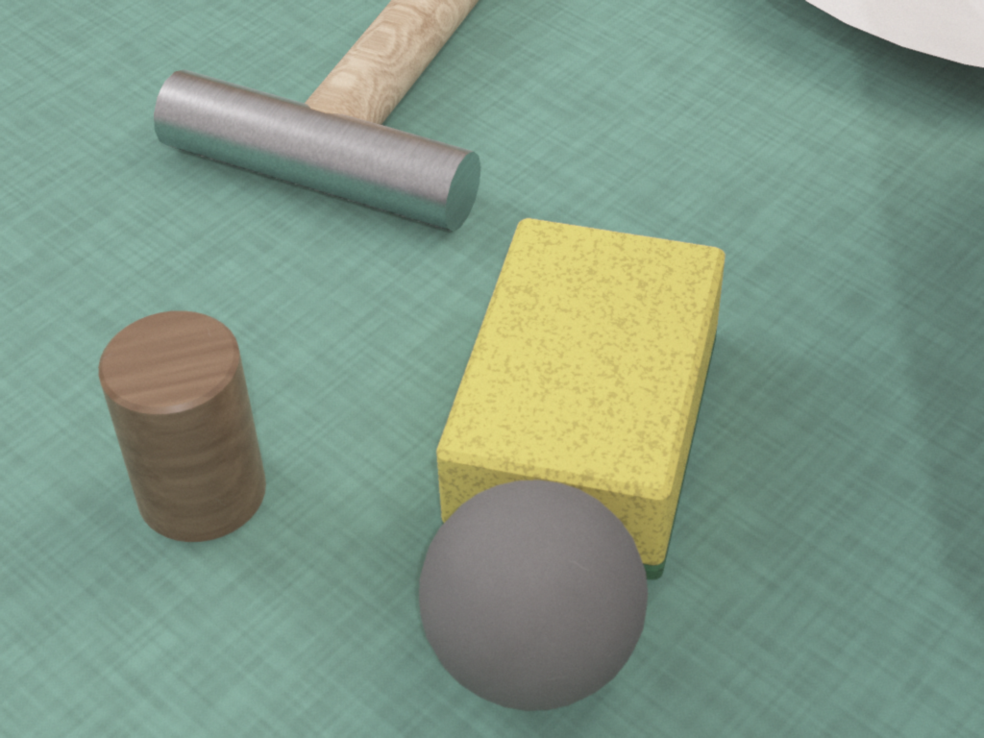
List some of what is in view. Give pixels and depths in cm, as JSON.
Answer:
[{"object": "hammer", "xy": [338, 123], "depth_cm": 53.5}, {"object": "sponge", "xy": [589, 375], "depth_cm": 44.1}]

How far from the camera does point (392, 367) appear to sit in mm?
497

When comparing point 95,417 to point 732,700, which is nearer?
point 732,700

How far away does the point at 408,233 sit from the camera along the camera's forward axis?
1.762ft

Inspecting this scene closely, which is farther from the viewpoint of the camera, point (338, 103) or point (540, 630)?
point (338, 103)

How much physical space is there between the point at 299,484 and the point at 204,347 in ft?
0.20

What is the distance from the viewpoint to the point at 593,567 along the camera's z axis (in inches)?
15.08

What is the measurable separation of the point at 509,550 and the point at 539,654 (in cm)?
2.5

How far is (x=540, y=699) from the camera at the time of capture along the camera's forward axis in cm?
38.9

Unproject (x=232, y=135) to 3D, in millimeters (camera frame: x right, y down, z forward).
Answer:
(-86, -78, 543)

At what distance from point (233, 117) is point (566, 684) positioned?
0.804 ft

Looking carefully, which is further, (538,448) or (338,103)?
(338,103)

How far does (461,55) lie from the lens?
601mm

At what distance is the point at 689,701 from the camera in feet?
1.37

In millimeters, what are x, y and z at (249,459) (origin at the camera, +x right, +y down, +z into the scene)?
(-66, 25, 445)

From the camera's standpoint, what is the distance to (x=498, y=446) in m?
0.43

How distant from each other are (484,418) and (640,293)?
6.3 cm

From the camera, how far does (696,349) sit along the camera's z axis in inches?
17.61
